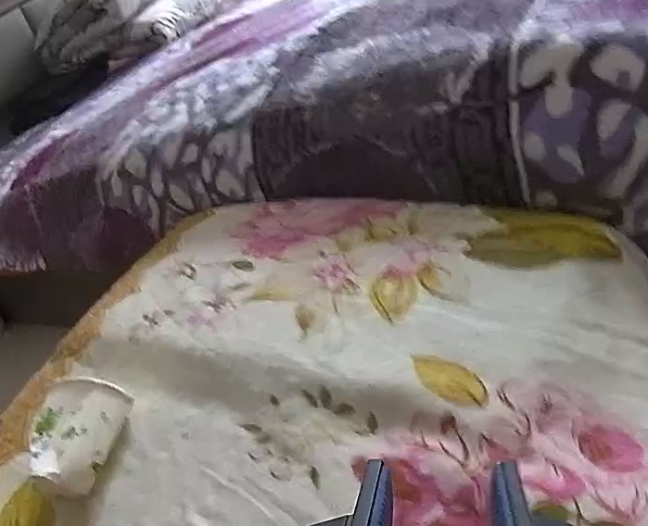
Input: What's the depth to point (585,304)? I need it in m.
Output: 0.309 m
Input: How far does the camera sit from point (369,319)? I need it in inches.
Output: 14.0 in
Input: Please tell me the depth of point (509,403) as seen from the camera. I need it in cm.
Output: 26.9 cm
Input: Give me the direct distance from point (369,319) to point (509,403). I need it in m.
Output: 0.113 m
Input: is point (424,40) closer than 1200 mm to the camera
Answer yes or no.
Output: yes
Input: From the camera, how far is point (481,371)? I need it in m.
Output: 0.290 m
